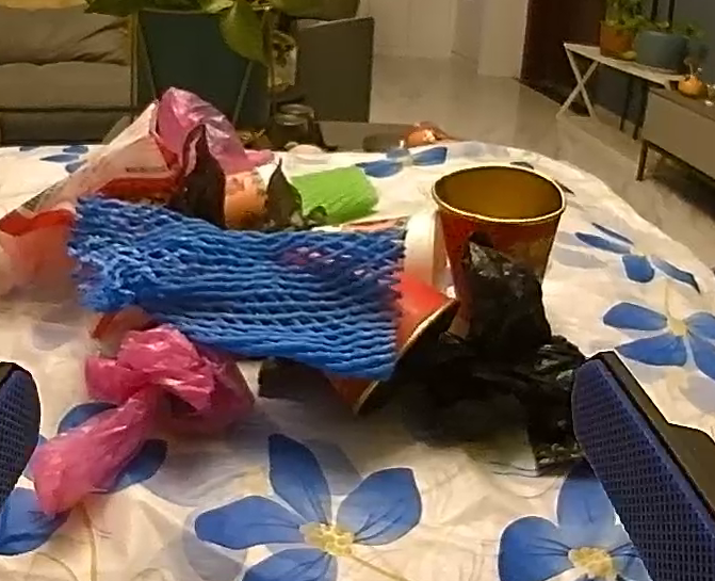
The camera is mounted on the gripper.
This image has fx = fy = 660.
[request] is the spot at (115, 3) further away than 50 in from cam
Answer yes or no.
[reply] no
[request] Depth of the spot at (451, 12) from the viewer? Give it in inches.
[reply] ~191.0 in
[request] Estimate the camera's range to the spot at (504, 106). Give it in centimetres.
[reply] ~357.4 cm
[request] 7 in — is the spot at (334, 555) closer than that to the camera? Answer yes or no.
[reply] no
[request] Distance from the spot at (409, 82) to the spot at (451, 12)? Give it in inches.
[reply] ~52.2 in
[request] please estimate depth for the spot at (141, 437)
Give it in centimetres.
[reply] ~29.8 cm
